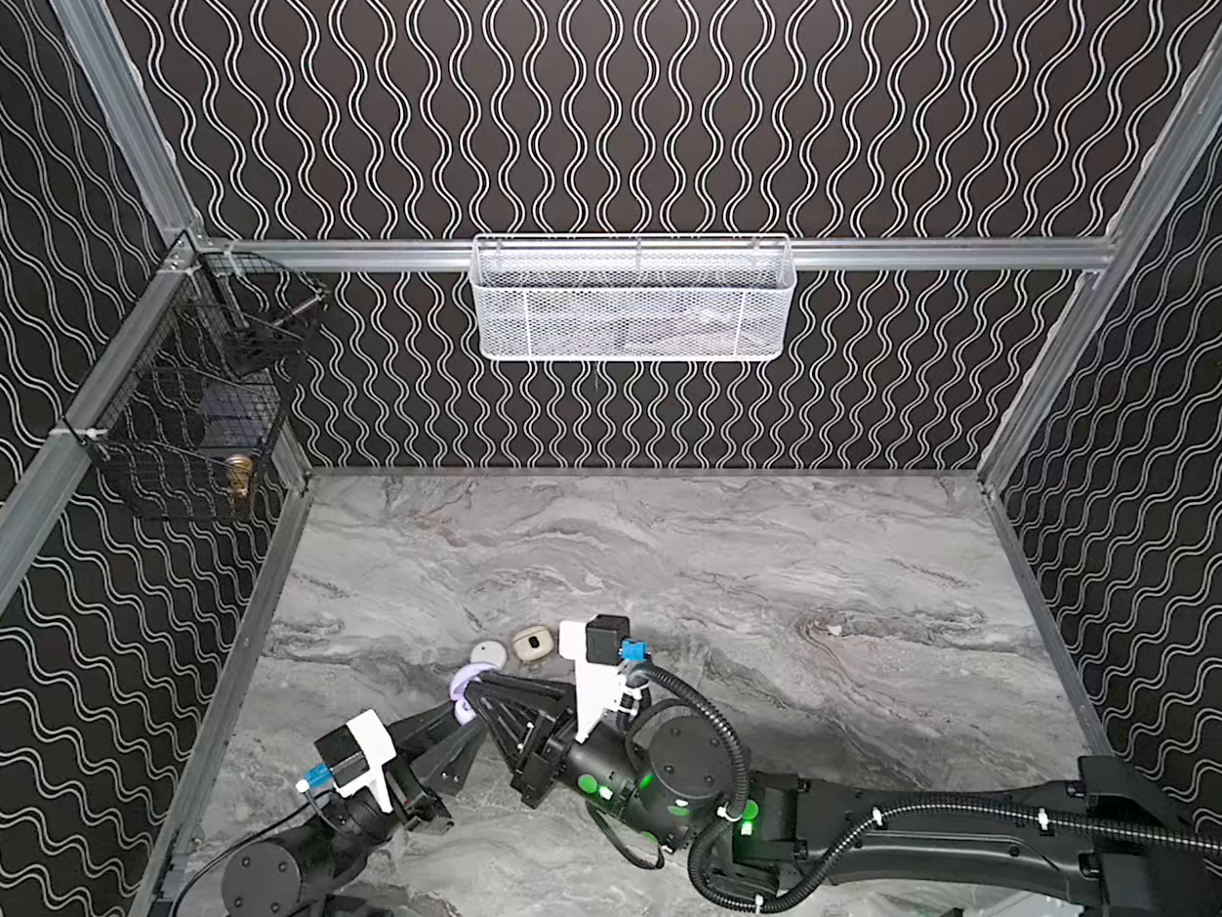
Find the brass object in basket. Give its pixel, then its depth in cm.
(238, 465), 83.7 cm
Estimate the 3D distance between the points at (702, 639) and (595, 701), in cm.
50.9
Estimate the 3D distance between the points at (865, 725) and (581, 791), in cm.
54.1
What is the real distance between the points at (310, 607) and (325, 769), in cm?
60.8
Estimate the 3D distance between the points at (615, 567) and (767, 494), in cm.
30.0
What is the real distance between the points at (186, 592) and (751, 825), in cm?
79.9
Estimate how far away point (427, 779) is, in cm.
57.3
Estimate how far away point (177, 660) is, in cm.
93.0
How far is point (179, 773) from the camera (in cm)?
94.3
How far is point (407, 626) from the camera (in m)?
1.045
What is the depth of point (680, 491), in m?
1.213
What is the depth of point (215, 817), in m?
0.880
